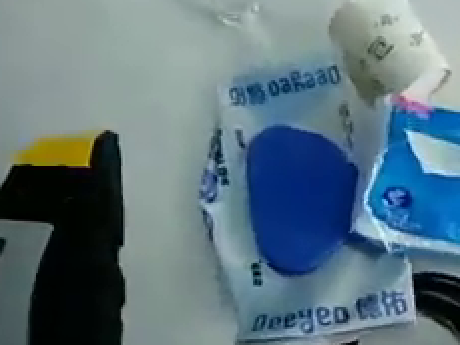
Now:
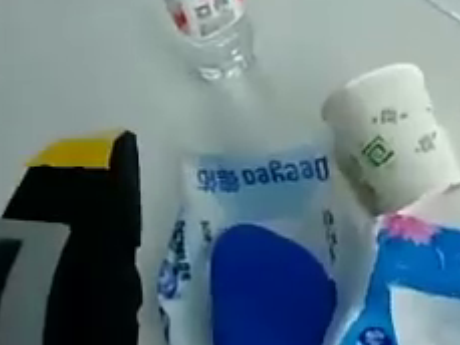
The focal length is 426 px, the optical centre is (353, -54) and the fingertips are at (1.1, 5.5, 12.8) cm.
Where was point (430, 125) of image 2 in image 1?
[418, 26]
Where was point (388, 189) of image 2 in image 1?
[391, 77]
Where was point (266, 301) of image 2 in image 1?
[298, 188]
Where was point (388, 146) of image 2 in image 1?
[388, 42]
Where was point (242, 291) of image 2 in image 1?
[276, 183]
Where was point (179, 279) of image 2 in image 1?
[219, 184]
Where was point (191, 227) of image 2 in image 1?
[227, 136]
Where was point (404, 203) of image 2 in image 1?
[406, 85]
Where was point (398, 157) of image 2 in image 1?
[397, 49]
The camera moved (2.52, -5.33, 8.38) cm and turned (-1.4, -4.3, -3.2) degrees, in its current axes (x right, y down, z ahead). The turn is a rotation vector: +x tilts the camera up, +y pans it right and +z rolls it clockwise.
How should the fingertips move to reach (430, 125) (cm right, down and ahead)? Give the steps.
Same point in image 1: (418, 26)
Lens distortion: too large to triangulate
Depth: about 24.6 cm
Right of the camera: about 4.8 cm
Down from the camera: about 11.2 cm
Offset = (right, down, depth) - fingertips = (4.8, 11.2, 24.6) - (1.1, 5.5, 12.8) = (3.7, 5.7, 11.8) cm
Between the fingers? no
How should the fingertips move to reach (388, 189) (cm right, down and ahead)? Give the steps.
Same point in image 1: (391, 77)
Lens distortion: too large to triangulate
Depth: about 22.1 cm
Right of the camera: about 2.0 cm
Down from the camera: about 14.4 cm
Offset = (right, down, depth) - fingertips = (2.0, 14.4, 22.1) - (1.1, 5.5, 12.8) = (0.9, 8.9, 9.3) cm
Between the fingers? no
